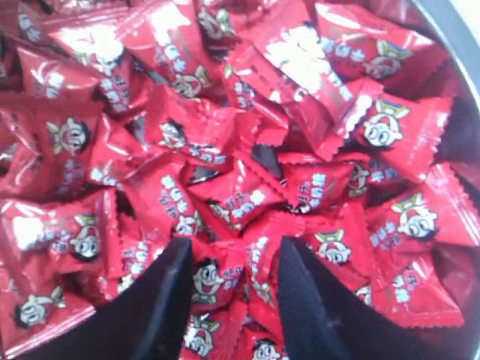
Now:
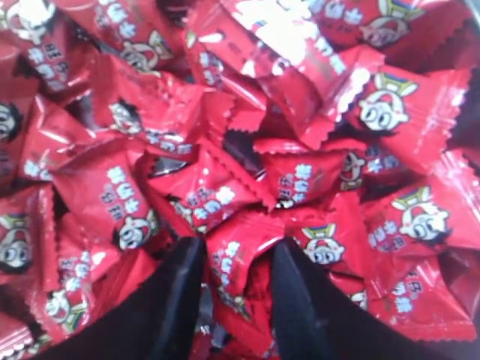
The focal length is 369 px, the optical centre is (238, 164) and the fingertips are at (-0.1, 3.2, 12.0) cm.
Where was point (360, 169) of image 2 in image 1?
[365, 178]
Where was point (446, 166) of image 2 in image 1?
[436, 176]
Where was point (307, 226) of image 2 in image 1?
[320, 231]
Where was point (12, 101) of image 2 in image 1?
[83, 120]
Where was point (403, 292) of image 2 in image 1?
[402, 284]
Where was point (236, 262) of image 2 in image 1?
[263, 254]
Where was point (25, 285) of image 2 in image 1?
[95, 272]
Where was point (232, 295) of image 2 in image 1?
[260, 283]
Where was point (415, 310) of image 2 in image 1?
[412, 300]
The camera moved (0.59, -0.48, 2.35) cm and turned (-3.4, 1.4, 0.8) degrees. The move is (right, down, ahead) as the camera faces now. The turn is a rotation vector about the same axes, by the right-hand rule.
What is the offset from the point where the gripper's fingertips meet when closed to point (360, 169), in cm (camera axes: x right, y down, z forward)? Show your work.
Match in image 1: (365, 178)
Lens distortion: small
Without the rotation = (365, 178) rotated by (3.4, -1.4, -0.8) degrees = (355, 154)
Parallax in y = 154 − 169 = -15 px
Pixels from centre = 154 − 164 = -10 px
Depth = (focal length × move down − pixels from centre × move ahead) / parallax = (369 × (-0.48) − (-10) × 2.35) / (-15) = (-177.12 − (-23.5)) / (-15) = -153.62 / (-15) = 10.2 cm
Right of the camera = (x − centre x) × depth / focal length = (360 − 238) × 10.2 / 369 = 3.4 cm
Down from the camera = (y − centre y) × depth / focal length = (169 − 164) × 10.2 / 369 = 0.1 cm
From the fingertips = (right, down, depth) − fingertips = (3.4, 0.1, 10.2) − (-0.1, 3.2, 12.0) = (3.5, -3.1, -1.8) cm
Between the fingers? no
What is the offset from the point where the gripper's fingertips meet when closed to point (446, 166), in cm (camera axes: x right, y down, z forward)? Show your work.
Match in image 1: (436, 176)
Lens distortion: small
Without the rotation = (436, 176) rotated by (3.4, -1.4, -0.8) degrees = (425, 151)
Parallax in x = 425 − 446 = -21 px
Pixels from centre = 425 − 238 = 187 px
Depth = (focal length × move right − pixels from centre × move ahead) / parallax = (369 × 0.59 − 187 × 2.35) / (-21) = (217.71 − 439.45) / (-21) = -221.74 / (-21) = 10.6 cm
Right of the camera = (x − centre x) × depth / focal length = (446 − 238) × 10.6 / 369 = 6.0 cm
Down from the camera = (y − centre y) × depth / focal length = (166 − 164) × 10.6 / 369 = 0.1 cm
From the fingertips = (right, down, depth) − fingertips = (6.0, 0.1, 10.6) − (-0.1, 3.2, 12.0) = (6.1, -3.1, -1.4) cm
Between the fingers? no
